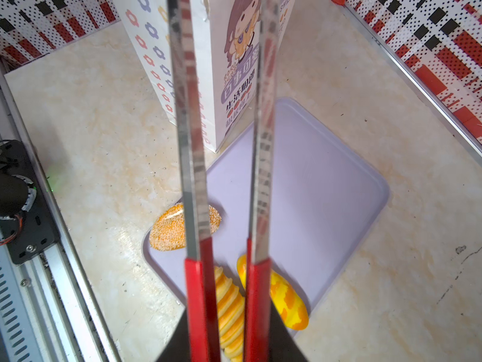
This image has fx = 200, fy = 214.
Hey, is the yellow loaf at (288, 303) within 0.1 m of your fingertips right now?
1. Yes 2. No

2

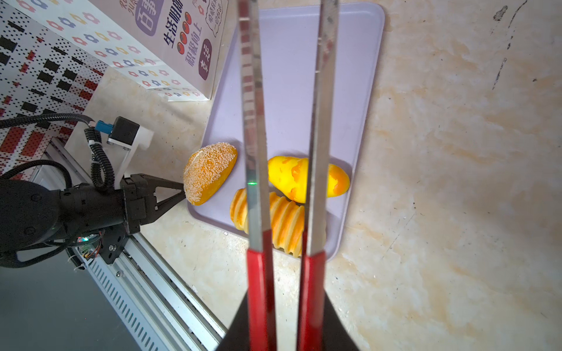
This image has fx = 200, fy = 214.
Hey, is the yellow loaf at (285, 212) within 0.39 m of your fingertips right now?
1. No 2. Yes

2

